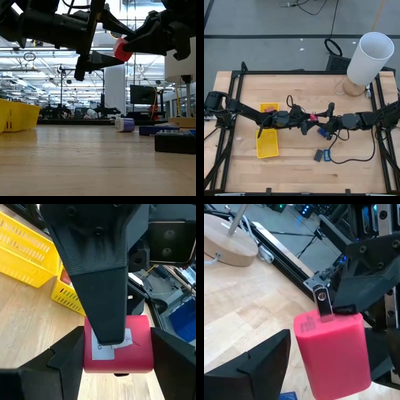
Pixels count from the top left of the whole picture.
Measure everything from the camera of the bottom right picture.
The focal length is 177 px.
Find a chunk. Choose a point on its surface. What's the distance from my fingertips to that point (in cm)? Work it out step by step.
Where the fingertips would meet: pixel (337, 334), depth ≈ 11.0 cm
Chunk: pixel (333, 354), depth ≈ 8.4 cm
Forward = object depth - fingertip depth = 8.4 - 11.0 = -2.6 cm
Right of the fingertips ≈ -0.4 cm
Down from the fingertips ≈ 0.5 cm
Straight-line distance = √(forward² + right² + down²) = √((-2.6)² + (-0.4)² + 0.5²) = 2.7 cm
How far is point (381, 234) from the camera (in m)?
0.135
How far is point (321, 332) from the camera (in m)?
0.080
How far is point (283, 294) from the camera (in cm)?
43.4
